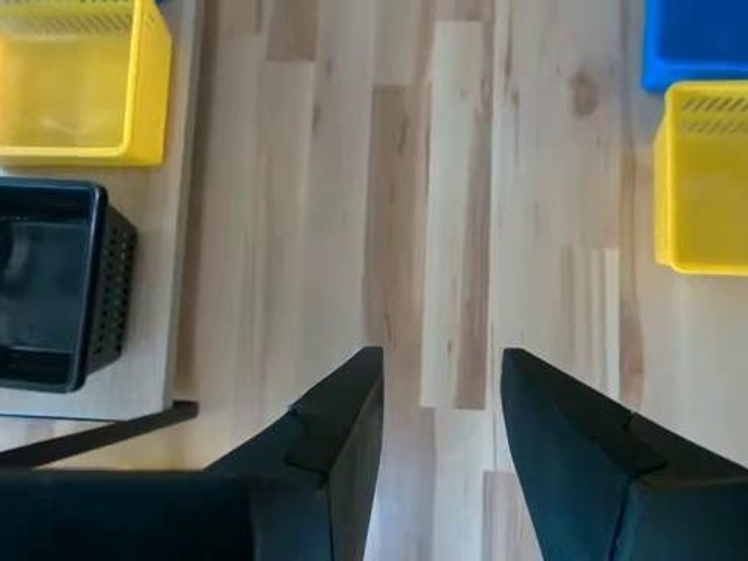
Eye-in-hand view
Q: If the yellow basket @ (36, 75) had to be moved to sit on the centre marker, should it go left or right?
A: right
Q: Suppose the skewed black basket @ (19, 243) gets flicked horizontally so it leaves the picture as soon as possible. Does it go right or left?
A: left
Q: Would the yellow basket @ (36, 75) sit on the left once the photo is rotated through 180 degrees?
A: no
